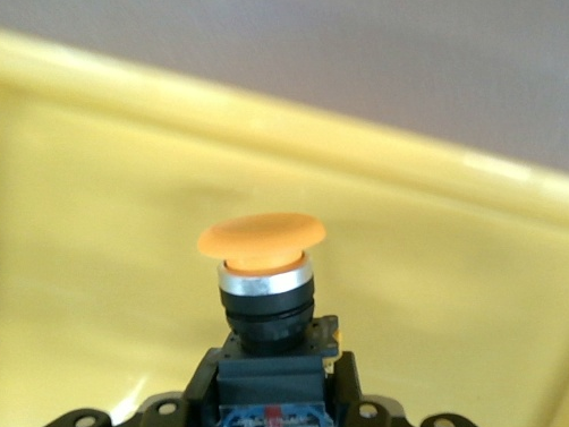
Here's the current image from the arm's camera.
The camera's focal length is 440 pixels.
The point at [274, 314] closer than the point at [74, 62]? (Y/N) Y.
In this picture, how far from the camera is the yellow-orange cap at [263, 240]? Around 12.9 centimetres.
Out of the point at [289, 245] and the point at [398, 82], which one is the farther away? The point at [398, 82].
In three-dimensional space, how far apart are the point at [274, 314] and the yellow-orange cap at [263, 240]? Around 2.2 centimetres.
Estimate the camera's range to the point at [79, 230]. Around 19.7 centimetres.
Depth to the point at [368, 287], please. Around 20.0 centimetres.
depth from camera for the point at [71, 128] Around 18.6 centimetres.
